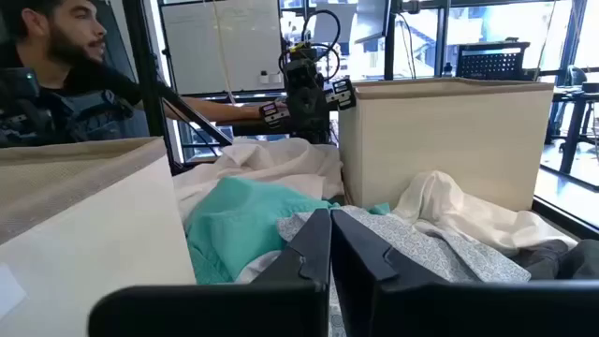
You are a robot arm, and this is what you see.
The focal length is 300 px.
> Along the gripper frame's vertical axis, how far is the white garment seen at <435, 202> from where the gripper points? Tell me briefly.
It's 0.142 metres down in the gripper's frame.
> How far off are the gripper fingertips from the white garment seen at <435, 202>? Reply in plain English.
Straight-line range from the fingertips to the white garment seen at <435, 202>: 0.375 metres.
